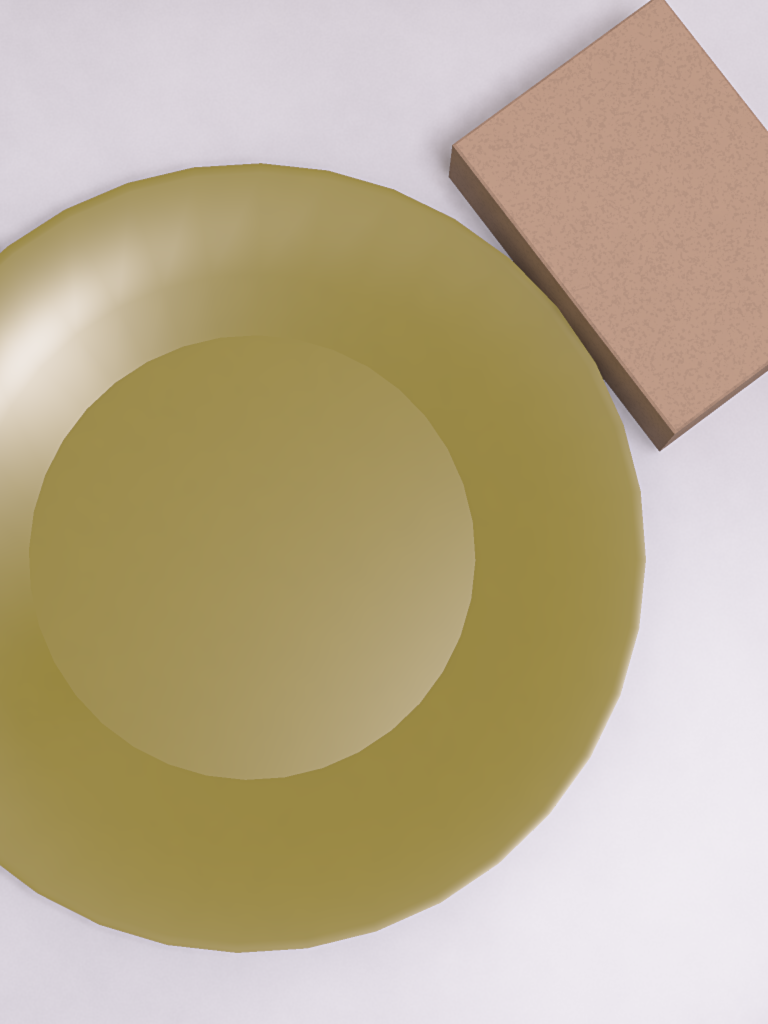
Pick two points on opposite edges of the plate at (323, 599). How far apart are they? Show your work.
Physical size ≈ 23.4 cm
Edges: (323, 170), (323, 944)
Size in pixels = 944 − 170 = 774 px
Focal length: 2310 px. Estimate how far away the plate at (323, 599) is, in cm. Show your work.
Distance from the camera = focal length × physical size ÷ size in pixels = 2310 × 23.4 ÷ 774 = 69.8 cm
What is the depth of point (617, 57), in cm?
69.3
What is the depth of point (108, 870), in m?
0.689
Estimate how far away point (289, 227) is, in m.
0.712
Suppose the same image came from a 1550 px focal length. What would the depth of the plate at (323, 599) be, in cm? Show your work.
Distance from the camera = focal length × physical size ÷ size in pixels = 1550 × 23.4 ÷ 774 = 46.9 cm
